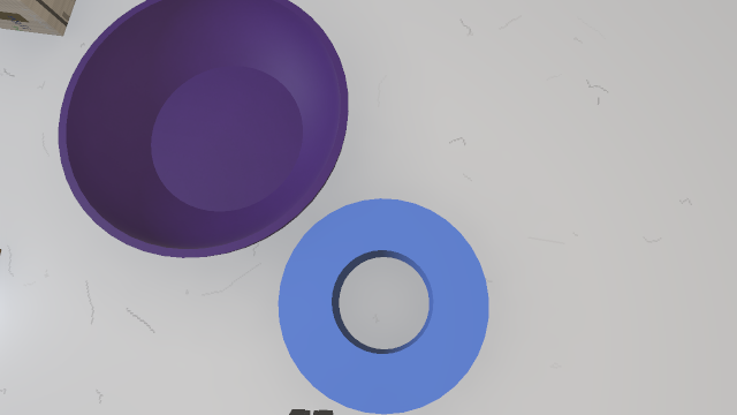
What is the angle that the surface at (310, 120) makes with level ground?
about 40 degrees
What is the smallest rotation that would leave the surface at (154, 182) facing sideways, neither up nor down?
about 53 degrees
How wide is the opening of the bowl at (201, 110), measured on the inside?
about 95mm
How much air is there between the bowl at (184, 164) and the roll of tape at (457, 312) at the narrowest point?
about 6mm
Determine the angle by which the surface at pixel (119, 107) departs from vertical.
about 43 degrees
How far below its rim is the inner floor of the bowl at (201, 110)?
about 23mm
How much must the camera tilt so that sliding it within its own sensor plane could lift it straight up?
about 77 degrees
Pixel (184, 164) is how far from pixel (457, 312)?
about 115mm
